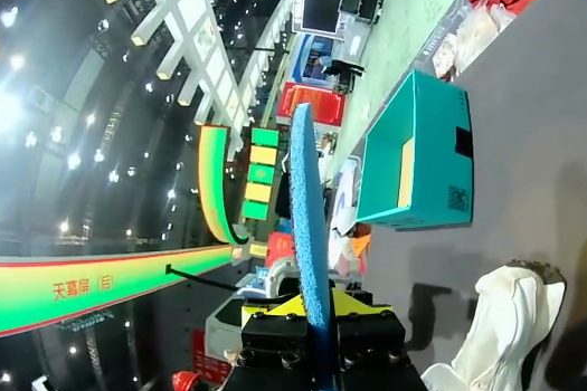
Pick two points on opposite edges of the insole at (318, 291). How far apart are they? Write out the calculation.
Real size ≈ 1.1 cm
Opposite edges: (302, 293), (330, 290)
Size in the image = sqrt((330 - 302)^2 + (293 - 290)^2) = 28 px
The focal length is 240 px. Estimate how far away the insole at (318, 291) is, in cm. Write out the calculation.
Depth = focal length * real size / size in the image = 240 * 1.1 / 28 = 9.4 cm
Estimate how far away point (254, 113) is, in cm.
845.4
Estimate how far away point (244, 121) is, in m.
8.357
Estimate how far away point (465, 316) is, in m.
0.329
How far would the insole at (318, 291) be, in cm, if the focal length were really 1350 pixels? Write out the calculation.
Depth = focal length * real size / size in the image = 1350 * 1.1 / 28 = 53.0 cm
